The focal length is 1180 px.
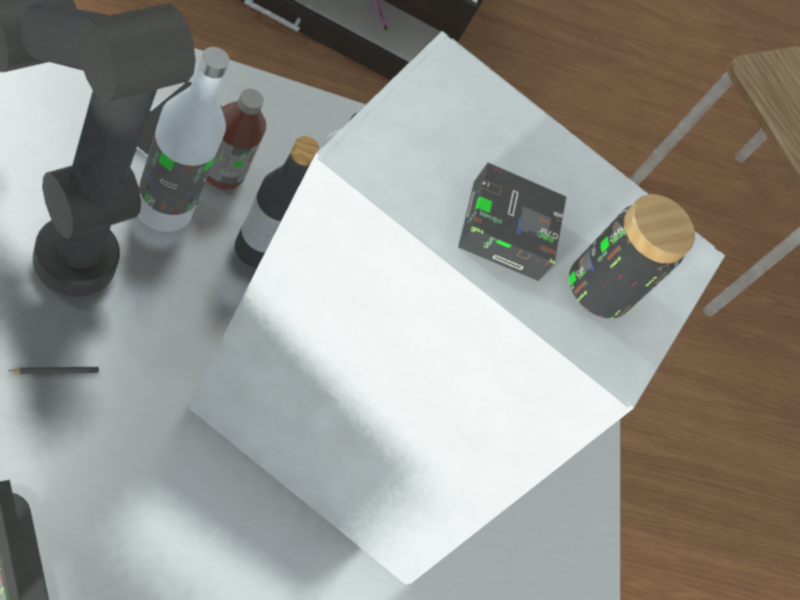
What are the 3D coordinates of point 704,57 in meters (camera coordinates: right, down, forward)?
(0.853, -0.680, 3.318)

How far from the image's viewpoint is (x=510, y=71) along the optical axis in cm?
301.1

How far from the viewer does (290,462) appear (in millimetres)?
1360

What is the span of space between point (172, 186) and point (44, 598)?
49.8 centimetres

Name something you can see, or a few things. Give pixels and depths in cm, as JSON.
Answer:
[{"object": "bottle", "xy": [238, 140], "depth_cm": 148.9}]

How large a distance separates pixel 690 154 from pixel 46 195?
2.14m

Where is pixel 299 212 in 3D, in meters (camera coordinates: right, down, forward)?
(-0.089, -0.078, 1.050)

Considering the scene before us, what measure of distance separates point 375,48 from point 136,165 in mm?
1309

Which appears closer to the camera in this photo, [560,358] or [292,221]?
[560,358]

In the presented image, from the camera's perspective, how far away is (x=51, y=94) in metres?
1.55

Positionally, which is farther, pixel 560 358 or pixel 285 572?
pixel 285 572

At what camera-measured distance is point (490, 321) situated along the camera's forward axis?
3.297 feet

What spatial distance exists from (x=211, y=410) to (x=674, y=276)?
582 millimetres

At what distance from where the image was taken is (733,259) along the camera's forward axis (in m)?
2.97

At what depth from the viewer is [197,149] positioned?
1.37 meters

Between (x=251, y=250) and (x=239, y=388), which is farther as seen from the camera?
(x=251, y=250)

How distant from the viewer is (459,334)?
1039 mm

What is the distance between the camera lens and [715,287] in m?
2.90
